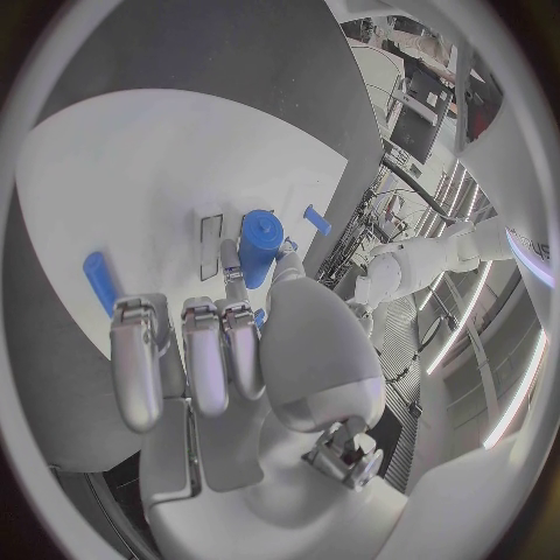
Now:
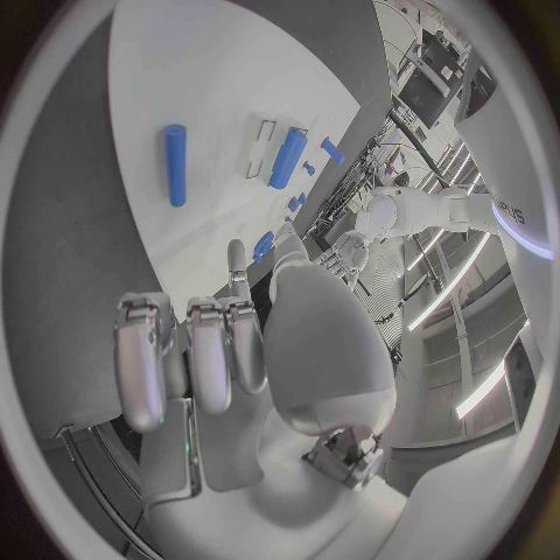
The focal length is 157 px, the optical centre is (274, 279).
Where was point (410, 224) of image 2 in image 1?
[417, 279]
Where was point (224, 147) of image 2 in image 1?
[165, 255]
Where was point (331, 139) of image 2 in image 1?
[315, 206]
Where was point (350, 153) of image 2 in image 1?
[343, 213]
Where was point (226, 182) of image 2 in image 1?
[181, 286]
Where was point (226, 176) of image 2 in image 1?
[179, 281]
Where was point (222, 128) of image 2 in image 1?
[154, 238]
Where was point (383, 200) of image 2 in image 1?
[384, 261]
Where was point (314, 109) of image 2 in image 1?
[284, 179]
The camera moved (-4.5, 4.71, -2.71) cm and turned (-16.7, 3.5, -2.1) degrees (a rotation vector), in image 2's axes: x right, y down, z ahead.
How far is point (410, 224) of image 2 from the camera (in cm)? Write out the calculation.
In image 1: (417, 279)
Lens distortion: too large to triangulate
Depth by eye ≈ 31.9 cm
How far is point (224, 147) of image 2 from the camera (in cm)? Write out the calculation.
In image 1: (165, 255)
Lens distortion: too large to triangulate
Depth by eye ≈ 11.7 cm
